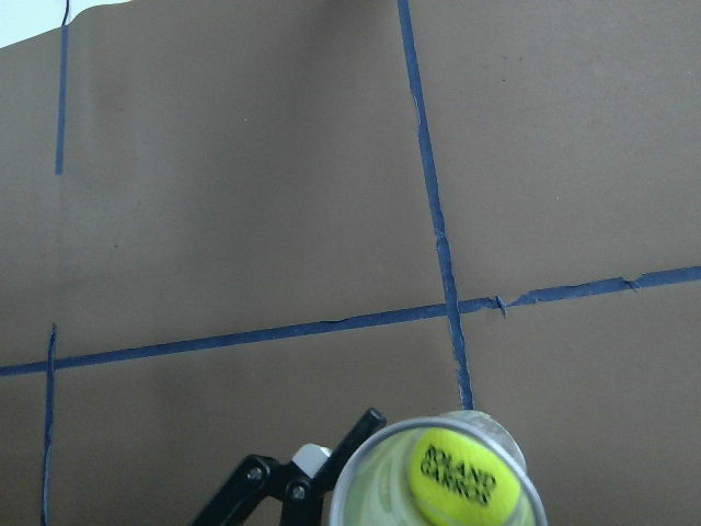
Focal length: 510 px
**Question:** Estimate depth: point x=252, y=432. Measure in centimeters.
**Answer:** 43.1 cm.

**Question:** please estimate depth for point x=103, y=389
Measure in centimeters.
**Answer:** 48.3 cm.

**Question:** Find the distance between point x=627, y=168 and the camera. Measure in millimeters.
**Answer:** 389 mm.

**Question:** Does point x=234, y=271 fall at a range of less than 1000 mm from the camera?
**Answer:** Yes.

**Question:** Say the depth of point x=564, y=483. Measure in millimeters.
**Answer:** 356 mm.

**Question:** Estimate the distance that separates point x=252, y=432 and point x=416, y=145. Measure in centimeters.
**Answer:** 28.5 cm.

